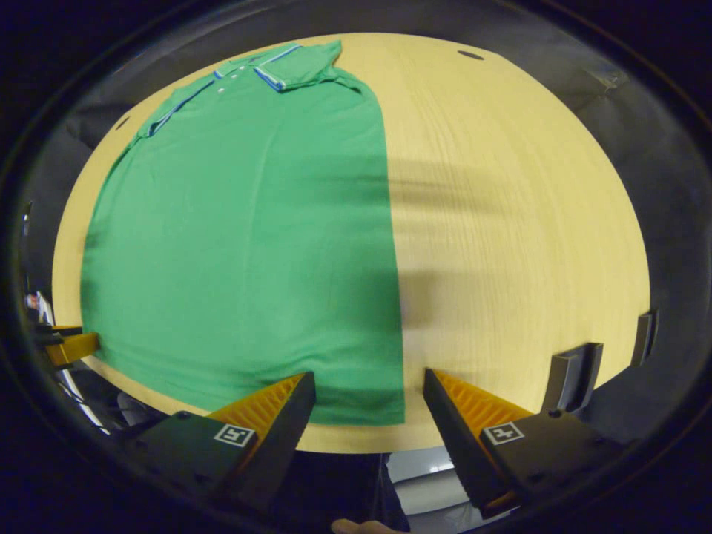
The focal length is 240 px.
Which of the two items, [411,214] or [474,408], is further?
[411,214]

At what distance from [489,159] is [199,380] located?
30.0 centimetres

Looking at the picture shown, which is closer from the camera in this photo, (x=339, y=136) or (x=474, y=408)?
(x=474, y=408)

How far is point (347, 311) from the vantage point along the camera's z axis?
0.137 metres

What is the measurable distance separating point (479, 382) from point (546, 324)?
2.78 inches

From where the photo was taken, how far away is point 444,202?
0.148 meters

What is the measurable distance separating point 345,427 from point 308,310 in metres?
0.096

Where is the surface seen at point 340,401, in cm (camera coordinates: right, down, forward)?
(-1.1, 9.7, 13.0)

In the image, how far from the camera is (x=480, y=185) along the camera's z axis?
0.492 ft

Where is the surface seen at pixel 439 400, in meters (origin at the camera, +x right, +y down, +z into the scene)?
(0.045, 0.083, 0.106)

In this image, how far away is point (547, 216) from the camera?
144 mm

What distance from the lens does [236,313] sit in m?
0.138

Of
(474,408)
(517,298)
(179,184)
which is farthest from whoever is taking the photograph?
(179,184)

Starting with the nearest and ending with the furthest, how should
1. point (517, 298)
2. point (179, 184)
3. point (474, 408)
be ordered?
1. point (474, 408)
2. point (517, 298)
3. point (179, 184)

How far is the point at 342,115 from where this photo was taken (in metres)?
0.166

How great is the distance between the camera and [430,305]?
13.6 cm

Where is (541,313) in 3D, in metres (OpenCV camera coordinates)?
(0.133, 0.037, 0.131)

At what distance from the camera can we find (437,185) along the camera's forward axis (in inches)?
5.92

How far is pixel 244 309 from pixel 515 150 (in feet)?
0.873

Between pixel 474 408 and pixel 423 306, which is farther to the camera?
pixel 423 306

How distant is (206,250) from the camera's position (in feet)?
0.472

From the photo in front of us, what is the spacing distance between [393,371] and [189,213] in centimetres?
19.7

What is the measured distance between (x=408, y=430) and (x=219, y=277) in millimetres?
174
